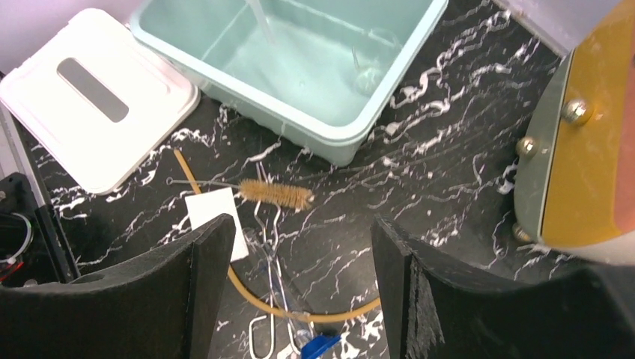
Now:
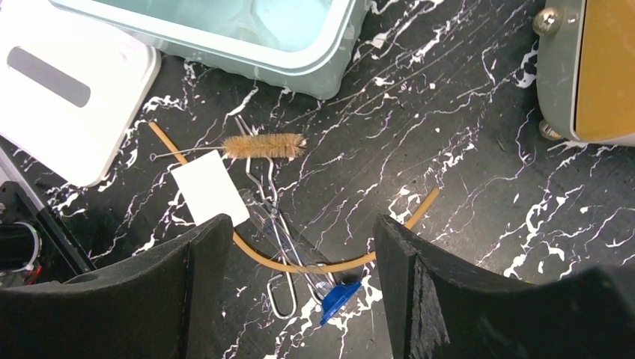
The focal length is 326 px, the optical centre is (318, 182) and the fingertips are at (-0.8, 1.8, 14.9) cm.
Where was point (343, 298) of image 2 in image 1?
[323, 348]
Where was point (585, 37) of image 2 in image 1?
[553, 165]
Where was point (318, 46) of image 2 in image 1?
[354, 126]
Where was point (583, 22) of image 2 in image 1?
[553, 154]
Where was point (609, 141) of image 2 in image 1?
[567, 250]
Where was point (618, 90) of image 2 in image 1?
[576, 212]
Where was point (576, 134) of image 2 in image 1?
[542, 239]
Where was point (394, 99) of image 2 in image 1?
[396, 179]
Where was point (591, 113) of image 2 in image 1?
[554, 224]
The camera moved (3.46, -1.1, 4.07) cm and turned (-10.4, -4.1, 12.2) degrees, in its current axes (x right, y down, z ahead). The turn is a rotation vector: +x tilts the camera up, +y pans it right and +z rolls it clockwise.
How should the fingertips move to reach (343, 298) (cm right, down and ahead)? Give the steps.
In image 1: (323, 348)
Lens distortion: small
Without the rotation = (323, 348) rotated by (10.4, 4.1, -12.2) degrees = (372, 274)
Parallax in x = 372 - 343 = 29 px
Pixels from centre = 372 - 318 = 54 px
Depth = (focal length × move right - pixels from centre × move ahead) / parallax = (326 × 3.46 - 54 × 4.07) / 29 = (1127.96 - 219.78) / 29 = 908.18 / 29 = 31.3 cm
Right of the camera = (x - centre x) × depth / focal length = (343 - 318) × 31.3 / 326 = 2.4 cm
Down from the camera = (y - centre y) × depth / focal length = (298 - 182) × 31.3 / 326 = 11.1 cm
Offset = (right, down, depth) - fingertips = (2.4, 11.1, 31.3) - (-0.8, 1.8, 14.9) = (3.2, 9.3, 16.4) cm
Would closing now pinch that exact spot? no
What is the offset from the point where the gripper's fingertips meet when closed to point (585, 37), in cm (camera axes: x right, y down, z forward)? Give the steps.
In image 1: (553, 165)
Lens distortion: small
Without the rotation = (553, 165) rotated by (10.4, 4.1, -12.2) degrees = (585, 44)
Parallax in y = 44 - 37 = 7 px, too small to triangulate
Depth ≈ 23.0 cm
Right of the camera ≈ 19.1 cm
Down from the camera ≈ -10.5 cm
Offset = (right, down, depth) - fingertips = (19.1, -10.5, 23.0) - (-0.8, 1.8, 14.9) = (19.9, -12.3, 8.1) cm
Would closing now pinch that exact spot? no
